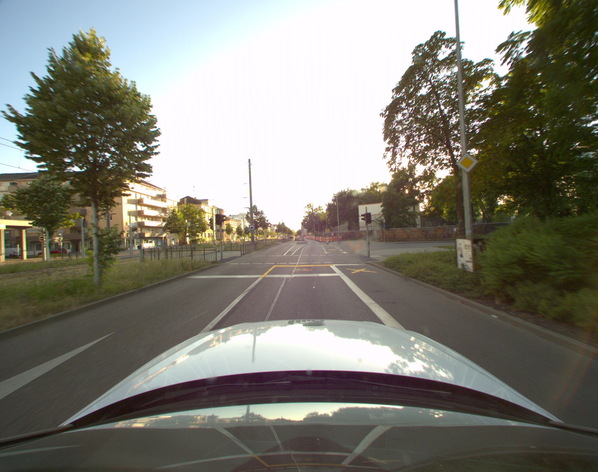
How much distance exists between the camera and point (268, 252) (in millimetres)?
21479

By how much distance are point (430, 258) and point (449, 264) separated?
6.50ft

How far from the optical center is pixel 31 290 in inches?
237

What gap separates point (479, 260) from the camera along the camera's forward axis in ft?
15.8

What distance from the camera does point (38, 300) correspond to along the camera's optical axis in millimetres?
5050

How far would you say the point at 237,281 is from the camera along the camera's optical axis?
768 cm

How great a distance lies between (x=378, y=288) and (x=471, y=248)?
2.61m

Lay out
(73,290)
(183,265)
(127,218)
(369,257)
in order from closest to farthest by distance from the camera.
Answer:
(73,290), (183,265), (369,257), (127,218)

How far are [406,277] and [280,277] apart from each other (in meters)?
4.44

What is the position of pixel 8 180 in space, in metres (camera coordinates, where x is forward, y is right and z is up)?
(51.02, -67.15, 12.21)

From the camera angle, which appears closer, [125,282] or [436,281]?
[436,281]

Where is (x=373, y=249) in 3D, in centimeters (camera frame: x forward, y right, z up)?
(2177, 685, -146)

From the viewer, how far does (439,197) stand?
976 cm

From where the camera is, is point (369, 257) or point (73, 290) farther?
point (369, 257)

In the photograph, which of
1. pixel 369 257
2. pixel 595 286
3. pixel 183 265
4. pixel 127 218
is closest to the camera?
pixel 595 286

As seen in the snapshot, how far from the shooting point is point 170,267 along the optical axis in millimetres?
9847

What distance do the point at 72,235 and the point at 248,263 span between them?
59.0 metres

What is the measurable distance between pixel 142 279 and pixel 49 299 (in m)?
2.53

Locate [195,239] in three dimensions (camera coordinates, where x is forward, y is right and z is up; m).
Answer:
(77.17, -37.32, -1.72)

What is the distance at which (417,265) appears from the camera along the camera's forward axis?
767 centimetres

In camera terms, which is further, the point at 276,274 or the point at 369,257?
the point at 369,257

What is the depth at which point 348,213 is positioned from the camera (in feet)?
240

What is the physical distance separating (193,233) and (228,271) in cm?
7220
